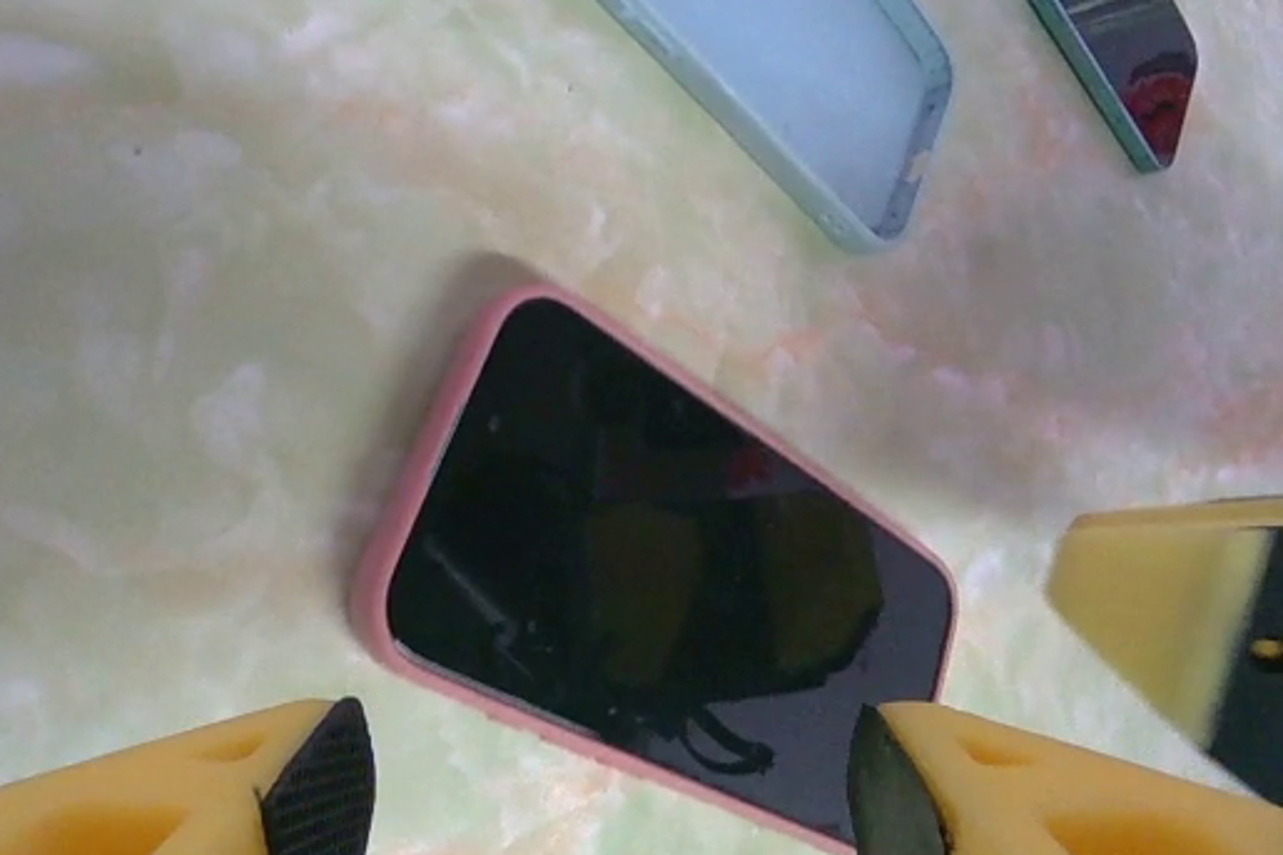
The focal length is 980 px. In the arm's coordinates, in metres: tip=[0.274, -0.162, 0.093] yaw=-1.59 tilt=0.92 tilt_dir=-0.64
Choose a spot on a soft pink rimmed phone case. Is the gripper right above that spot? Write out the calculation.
Soft pink rimmed phone case: pixel (369, 594)
Where the gripper would land: (309, 635)
Offset right in the picture: about 0.006 m
Offset up in the picture: about 0.007 m
Picture right, in the arm's axes = (cos(yaw), sin(yaw)) = (cos(-1.59), sin(-1.59)) = (-0.019, -1.000)
Picture up, in the arm's axes = (-sin(yaw), cos(yaw)) = (1.000, -0.019)
Move = offset right * picture right + offset up * picture up = 0.006 * (-0.019, -1.000) + 0.007 * (1.000, -0.019) = (0.007, -0.006) m
Target = tip + move = (0.274, -0.162) + (0.007, -0.006) = (0.281, -0.168) m
Length of the move = sqrt(0.007^2 + (-0.006)^2) = 0.009 m
Lined up (within 0.02 m)? 0.009 < 0.02, so yes
